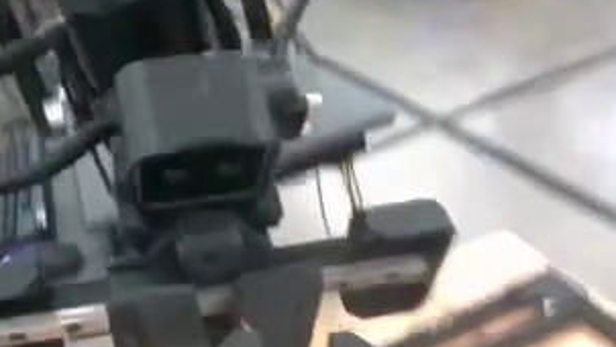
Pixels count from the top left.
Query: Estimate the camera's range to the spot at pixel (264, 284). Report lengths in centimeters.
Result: 22.8 centimeters.
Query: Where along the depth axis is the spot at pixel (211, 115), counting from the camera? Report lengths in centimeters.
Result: 20.3 centimeters.
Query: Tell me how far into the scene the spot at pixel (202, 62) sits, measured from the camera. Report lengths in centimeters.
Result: 21.1 centimeters.
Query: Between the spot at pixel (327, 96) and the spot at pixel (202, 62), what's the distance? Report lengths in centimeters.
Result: 84.2 centimeters.
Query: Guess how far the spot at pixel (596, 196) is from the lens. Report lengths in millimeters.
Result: 2423 millimeters.
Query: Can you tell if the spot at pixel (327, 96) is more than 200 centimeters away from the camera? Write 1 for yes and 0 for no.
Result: 0
